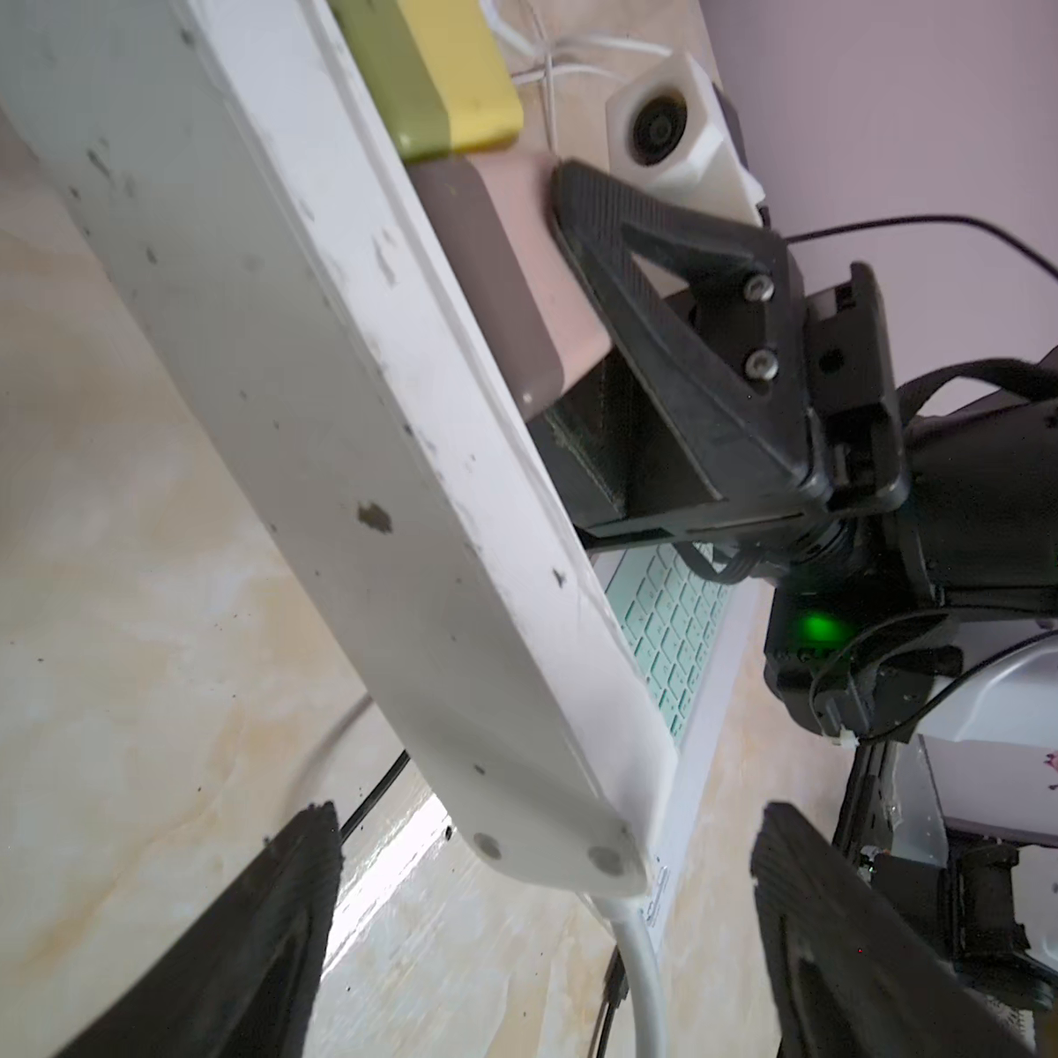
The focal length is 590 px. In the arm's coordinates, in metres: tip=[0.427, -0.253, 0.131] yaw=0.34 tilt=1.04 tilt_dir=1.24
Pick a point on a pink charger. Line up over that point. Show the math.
Pink charger: at (512, 284)
Spot straight below the gripper: (248, 774)
Offset right in the image ≈ -0.010 m, ignoring height (the point only appears right of the landing spot because of the viewpoint)
Offset up in the image ≈ 0.091 m
Image right, in the arm's axes = (cos(yaw), sin(yaw)) = (cos(0.34), sin(0.34)) = (0.943, 0.333)
Image up, in the arm's axes = (-sin(yaw), cos(yaw)) = (-0.333, 0.943)
Move = offset right * image right + offset up * image up = -0.010 * (0.943, 0.333) + 0.091 * (-0.333, 0.943) = (-0.040, 0.082) m
Target = tip + move = (0.427, -0.253) + (-0.040, 0.082) = (0.387, -0.171) m
Length of the move = sqrt((-0.040)^2 + 0.082^2) = 0.091 m
Lined up to begin with (within 0.02 m)? 0.091 >= 0.02, so no
